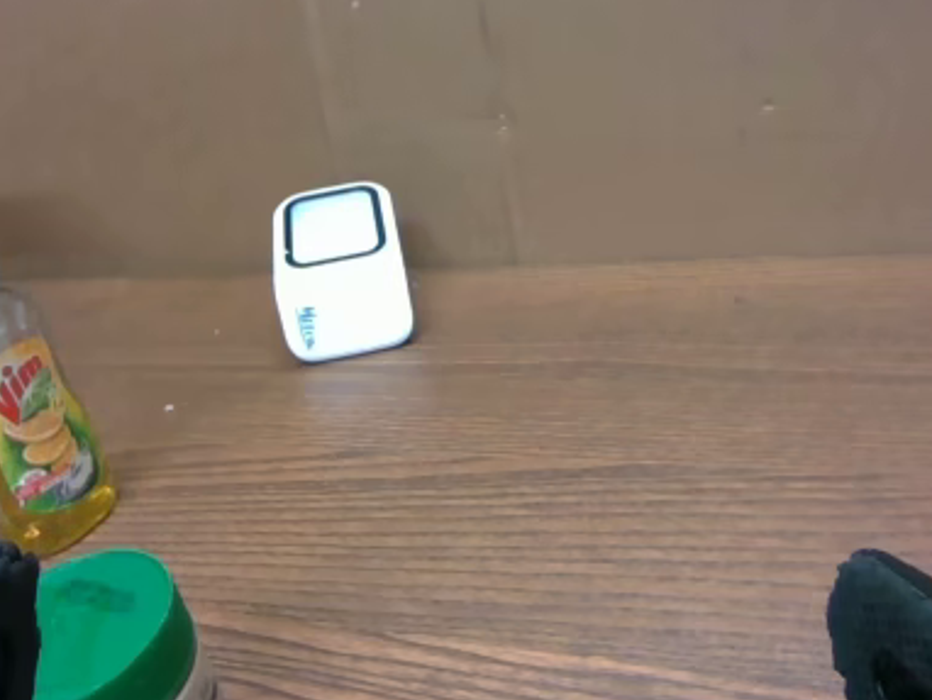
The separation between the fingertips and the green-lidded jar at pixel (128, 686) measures 7.0 in.
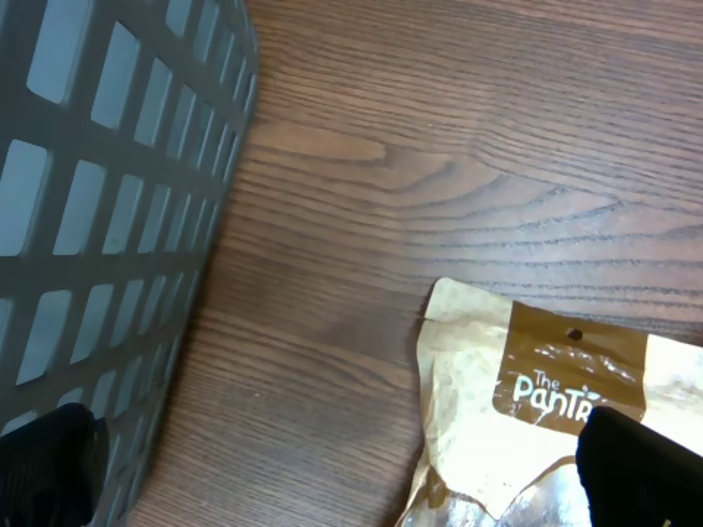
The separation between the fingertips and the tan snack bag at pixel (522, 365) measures 7.0 in.
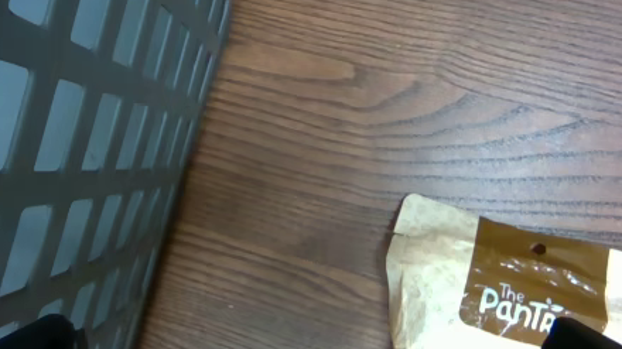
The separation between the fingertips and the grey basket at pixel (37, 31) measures 3.8 in.
